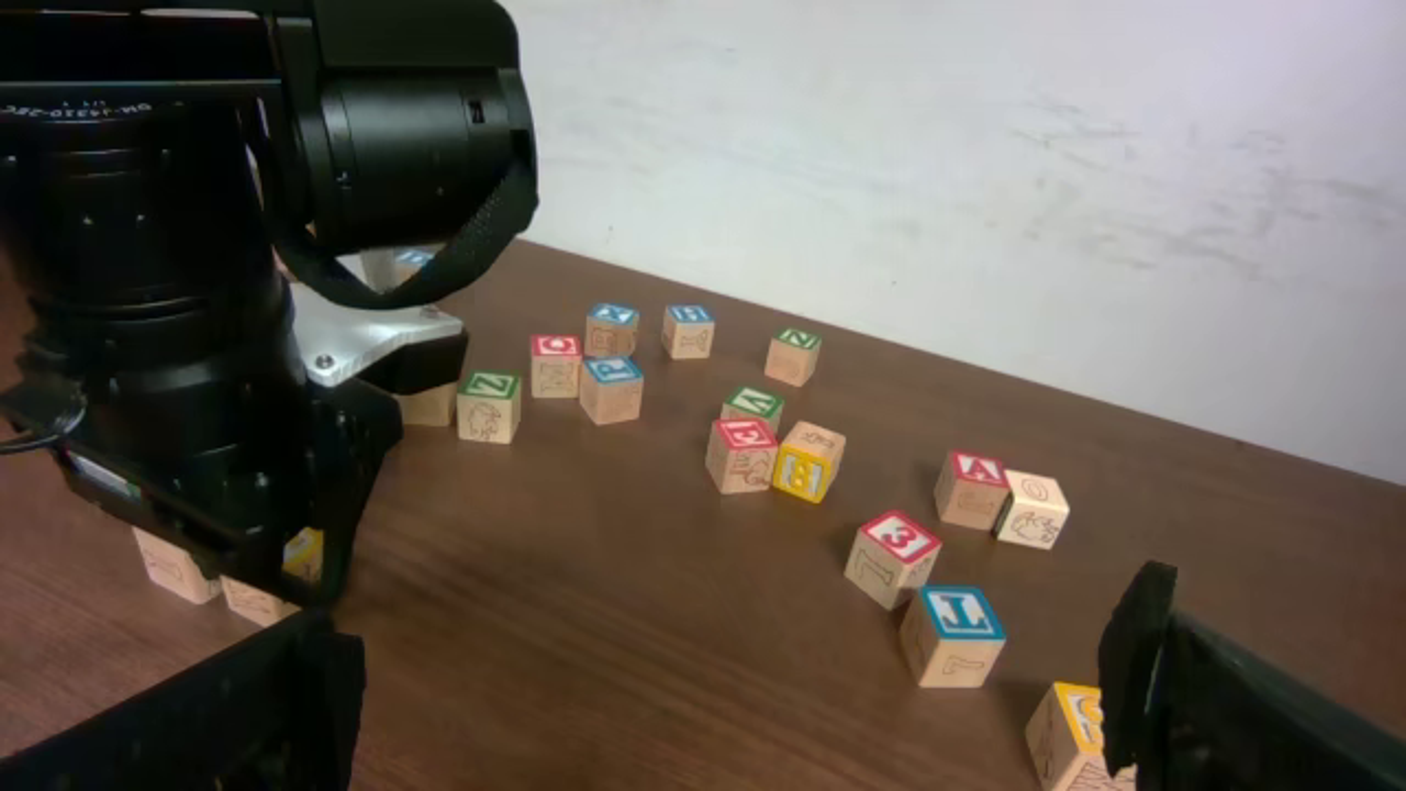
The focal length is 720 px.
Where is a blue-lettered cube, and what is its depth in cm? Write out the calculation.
Pixel: (611, 381)
Edges: (611, 357), (611, 422)
Apparent span = 422 − 357 = 65 px
Actual span ≈ 4.1 cm
Depth = focal length × actual span ÷ apparent span = 720 × 4.1 ÷ 65 = 45.4 cm
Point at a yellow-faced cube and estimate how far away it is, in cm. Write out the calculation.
Pixel: (813, 449)
Edges: (796, 496), (819, 427)
Apparent span = √((819 − 796)² + (496 − 427)²) = 73 px
Actual span ≈ 4.2 cm
Depth = focal length × actual span ÷ apparent span = 720 × 4.2 ÷ 73 = 41.4 cm
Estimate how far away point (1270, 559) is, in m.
0.43
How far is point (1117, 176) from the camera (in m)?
0.51
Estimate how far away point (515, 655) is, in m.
0.29
